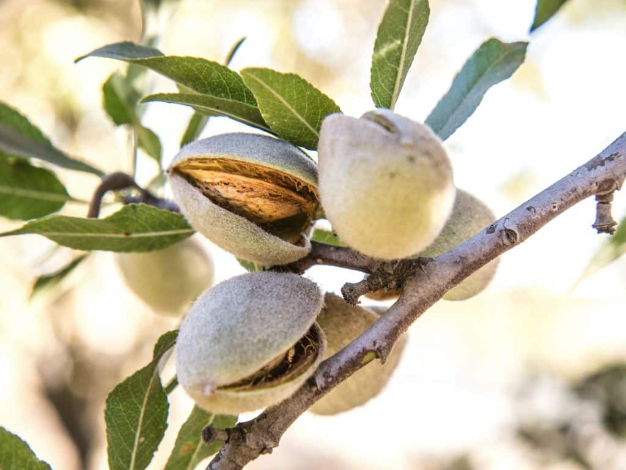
Determine the physical width of the cracked open almond near (248, 196).
2.9 cm
How much is the width of the unripe almond near (250, 341)?
2.8 cm
When you look at this photo, can you tell me which of the two, the unripe almond near (250, 341) or the brown inner shell near (254, 193), is positioned farther away from the camera that took it?
the brown inner shell
Next: overall length of the brown inner shell near (254, 193).
3.5 cm
Give me the range from the camera to the narrow pointed leaf near (183, 71).
22.2 cm
